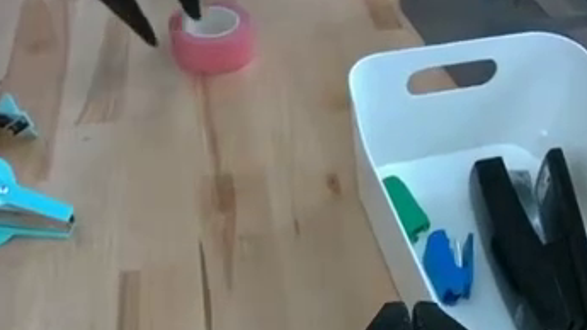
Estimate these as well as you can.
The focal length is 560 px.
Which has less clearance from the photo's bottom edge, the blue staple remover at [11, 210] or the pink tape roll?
The blue staple remover.
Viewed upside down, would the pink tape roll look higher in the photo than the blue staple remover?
No.
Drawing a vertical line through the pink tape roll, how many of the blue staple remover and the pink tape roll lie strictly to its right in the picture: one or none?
None.
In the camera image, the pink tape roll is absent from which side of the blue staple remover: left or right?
Left.
